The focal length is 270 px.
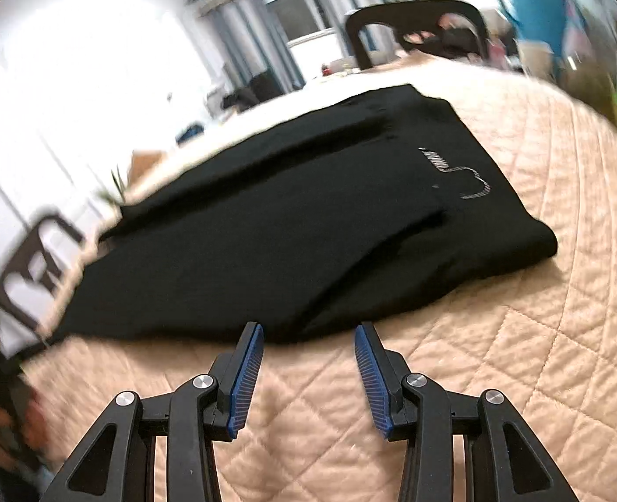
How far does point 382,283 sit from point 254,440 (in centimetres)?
10.1

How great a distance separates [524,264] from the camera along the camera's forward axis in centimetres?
10.6

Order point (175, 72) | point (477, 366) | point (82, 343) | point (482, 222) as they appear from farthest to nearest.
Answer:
point (175, 72) → point (82, 343) → point (482, 222) → point (477, 366)

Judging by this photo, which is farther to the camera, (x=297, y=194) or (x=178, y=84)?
(x=178, y=84)

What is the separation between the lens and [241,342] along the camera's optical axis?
0.326ft

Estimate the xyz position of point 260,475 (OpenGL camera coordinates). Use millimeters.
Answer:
(-22, -101, -89)

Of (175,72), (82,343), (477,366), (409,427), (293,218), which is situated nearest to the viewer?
(409,427)

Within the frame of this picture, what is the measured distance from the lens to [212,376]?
0.077 m

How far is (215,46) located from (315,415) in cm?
476.4

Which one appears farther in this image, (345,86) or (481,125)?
(345,86)

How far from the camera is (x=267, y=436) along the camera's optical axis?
0.103 m

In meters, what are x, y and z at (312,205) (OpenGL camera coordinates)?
(0.003, 0.033, -0.194)

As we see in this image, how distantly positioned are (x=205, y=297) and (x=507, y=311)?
0.180 meters

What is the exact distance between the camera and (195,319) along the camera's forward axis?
0.162 m

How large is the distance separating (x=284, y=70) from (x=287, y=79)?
0.158 m

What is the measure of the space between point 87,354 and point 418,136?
0.400 m

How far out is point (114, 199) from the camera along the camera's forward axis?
1.506m

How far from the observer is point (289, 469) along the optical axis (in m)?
0.088

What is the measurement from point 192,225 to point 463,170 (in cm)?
25.3

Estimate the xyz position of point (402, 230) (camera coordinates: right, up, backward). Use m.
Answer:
(0.053, 0.012, -0.145)

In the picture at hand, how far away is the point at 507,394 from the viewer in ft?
0.242

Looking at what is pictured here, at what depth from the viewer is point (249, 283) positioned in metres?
0.168
